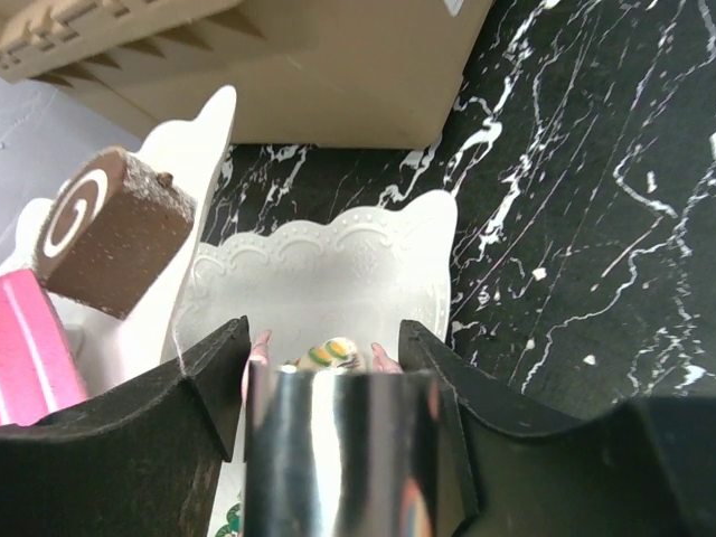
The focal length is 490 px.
Operator: What's the camera's distance to the point at 634,90?
Options: 0.519 m | 0.123 m | 1.067 m | 0.252 m
Robot: 0.252 m
Operator: How much distance separates the camera from the point at 401,300?
Options: 0.646 m | 0.416 m | 0.268 m | 1.002 m
Robot: 0.268 m
Operator: I'd like the distance from the camera to the point at 526,152.
Options: 0.274 m | 0.896 m | 0.604 m | 0.407 m
Robot: 0.274 m
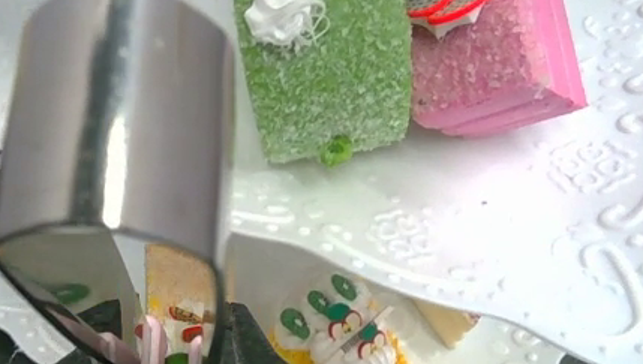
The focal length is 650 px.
Operator: What's the camera's distance to the point at 619,285?
Options: 0.068 m | 0.285 m | 0.139 m
Robot: 0.139 m
Operator: How much distance separates the camera from the point at 21,2?
Options: 0.618 m | 0.177 m | 0.269 m | 0.408 m
Robot: 0.177 m
Operator: I'd like the distance from the camera to the point at 278,44.
Options: 0.246 m | 0.130 m | 0.874 m | 0.463 m
Robot: 0.130 m
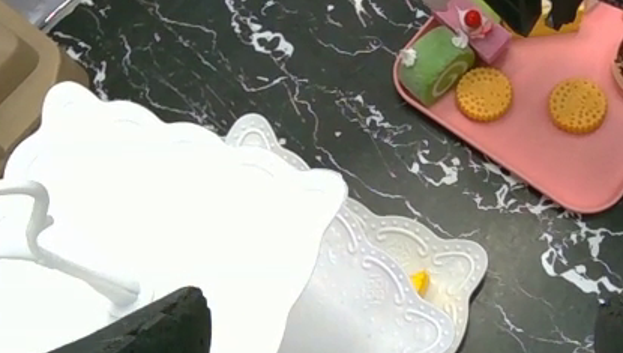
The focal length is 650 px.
Operator: What's the camera's distance to the point at 293,335?
Options: 0.237 m | 0.369 m
Robot: 0.369 m
Operator: How much distance separates the camera from the point at 68,179?
Options: 0.294 m | 0.196 m
Robot: 0.294 m
Operator: I'd like the distance from the camera to the point at 572,8.
Options: 0.250 m | 0.377 m
Robot: 0.377 m
